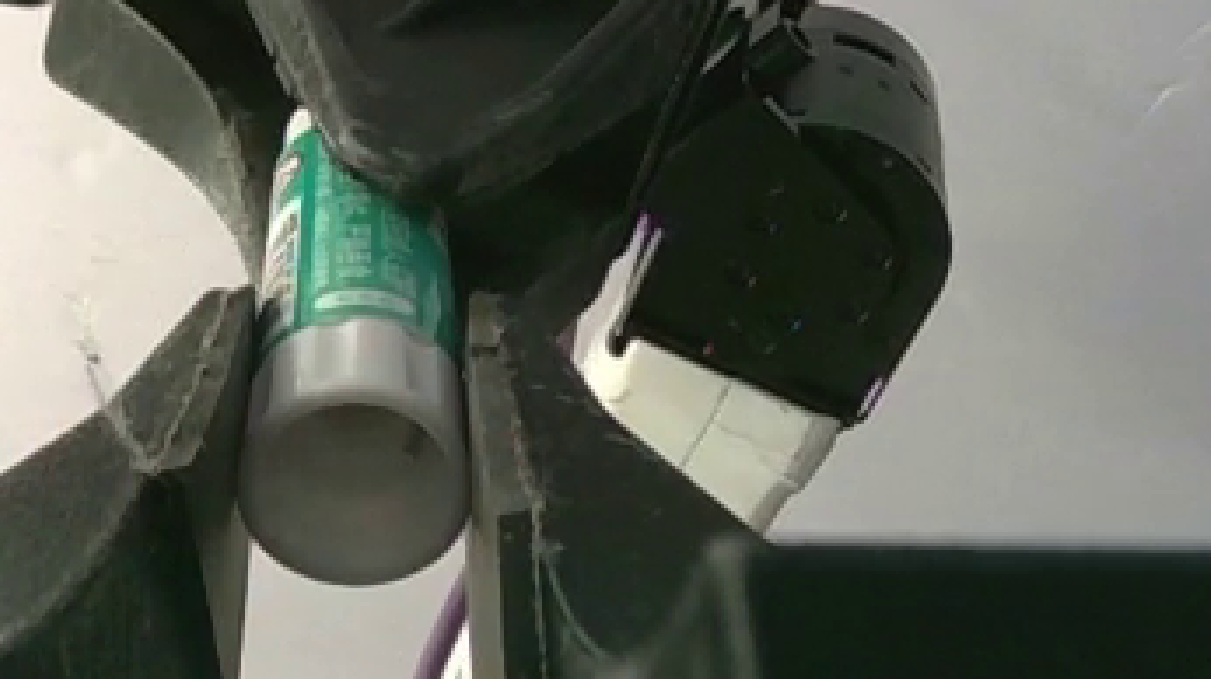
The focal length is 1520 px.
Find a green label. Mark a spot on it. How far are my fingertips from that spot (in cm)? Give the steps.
Where the fingertips would meet: at (363, 325), depth ~ 14.9 cm
Green label: at (351, 253), depth ~ 14.9 cm
Ahead = object depth - fingertip depth = 14.9 - 14.9 = 0.0 cm
Right of the fingertips ~ -0.1 cm
Down from the fingertips ~ -0.7 cm
Straight-line distance = sqrt(ahead**2 + right**2 + down**2) = sqrt(0.0**2 + (-0.1)**2 + (-0.7)**2) = 0.7 cm
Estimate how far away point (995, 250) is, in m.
0.686
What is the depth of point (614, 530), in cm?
8.5
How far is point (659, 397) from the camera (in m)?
0.329
